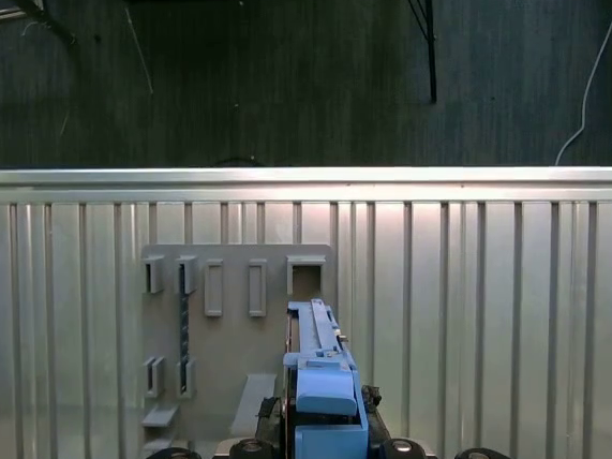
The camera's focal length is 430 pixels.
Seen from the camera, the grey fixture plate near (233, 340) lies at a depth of 45.1 cm.
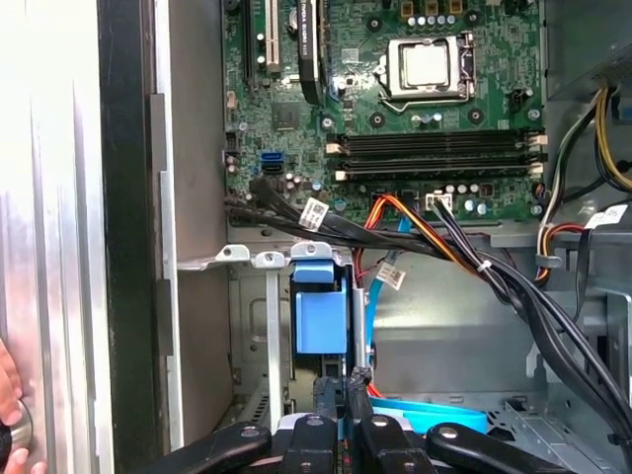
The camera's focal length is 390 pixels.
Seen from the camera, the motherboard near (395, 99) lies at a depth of 29.8 cm.
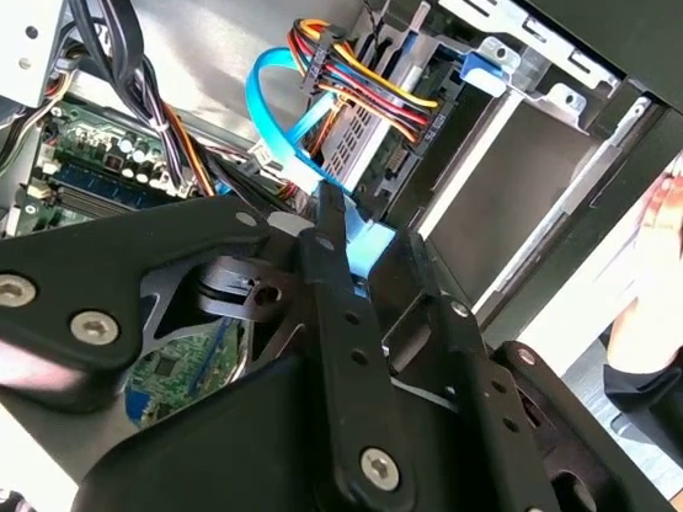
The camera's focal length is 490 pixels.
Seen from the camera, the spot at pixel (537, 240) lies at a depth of 21.2 cm.
